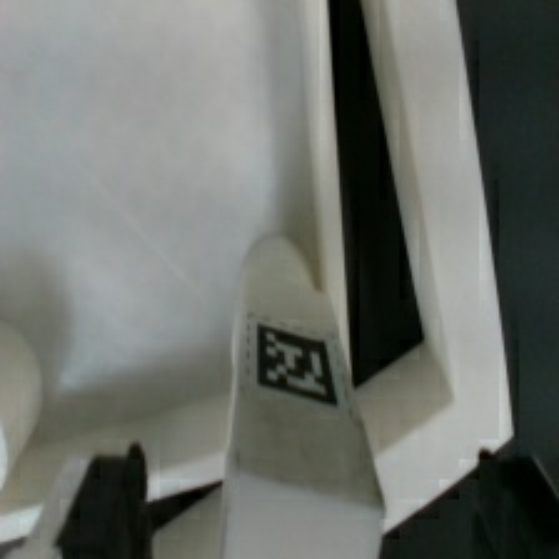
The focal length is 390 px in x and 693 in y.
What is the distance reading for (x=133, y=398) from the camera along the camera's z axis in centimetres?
16.8

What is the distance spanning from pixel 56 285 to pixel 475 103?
0.170 m

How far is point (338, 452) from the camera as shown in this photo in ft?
0.274

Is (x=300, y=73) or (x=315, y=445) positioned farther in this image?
(x=300, y=73)

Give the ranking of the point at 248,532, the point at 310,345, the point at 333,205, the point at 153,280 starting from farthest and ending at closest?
1. the point at 153,280
2. the point at 333,205
3. the point at 310,345
4. the point at 248,532

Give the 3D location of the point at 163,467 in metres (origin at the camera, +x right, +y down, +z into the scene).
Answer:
(-0.047, 0.043, 0.156)

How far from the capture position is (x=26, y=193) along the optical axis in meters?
0.150

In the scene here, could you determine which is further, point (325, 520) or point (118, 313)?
point (118, 313)

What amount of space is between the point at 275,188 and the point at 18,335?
109mm

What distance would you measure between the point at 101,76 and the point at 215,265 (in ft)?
0.187

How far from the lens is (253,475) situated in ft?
0.245

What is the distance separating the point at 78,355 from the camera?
16.3 centimetres

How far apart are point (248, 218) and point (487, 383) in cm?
9.6

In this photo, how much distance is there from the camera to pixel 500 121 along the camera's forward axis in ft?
0.517

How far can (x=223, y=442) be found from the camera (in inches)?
5.98

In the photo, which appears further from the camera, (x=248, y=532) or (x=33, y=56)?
(x=33, y=56)

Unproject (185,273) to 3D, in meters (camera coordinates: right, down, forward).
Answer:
(-0.039, 0.000, 0.159)

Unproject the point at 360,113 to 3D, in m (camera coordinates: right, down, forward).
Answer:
(0.030, -0.035, 0.152)

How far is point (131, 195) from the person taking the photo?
15.2 cm

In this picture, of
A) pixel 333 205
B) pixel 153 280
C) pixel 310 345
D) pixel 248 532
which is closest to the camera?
pixel 248 532

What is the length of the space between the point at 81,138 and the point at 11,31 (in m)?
0.030

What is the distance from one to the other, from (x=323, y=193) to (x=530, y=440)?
12.8 cm

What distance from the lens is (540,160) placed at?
16.2 centimetres
